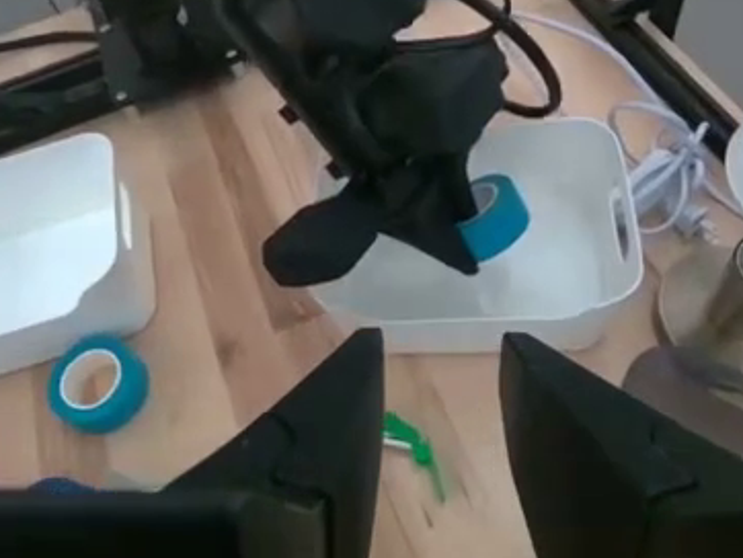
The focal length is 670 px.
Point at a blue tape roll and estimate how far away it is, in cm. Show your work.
Pixel: (103, 415)
Edge pixels: (65, 354), (130, 420)
Span in pixels = √((130 - 65)² + (420 - 354)²) = 93 px
Actual span ≈ 6.7 cm
Distance from the camera = focal length × actual span / span in pixels = 670 × 6.7 / 93 = 48.3 cm
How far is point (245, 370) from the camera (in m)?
0.47
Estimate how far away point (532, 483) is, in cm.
8.9
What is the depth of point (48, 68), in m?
0.66
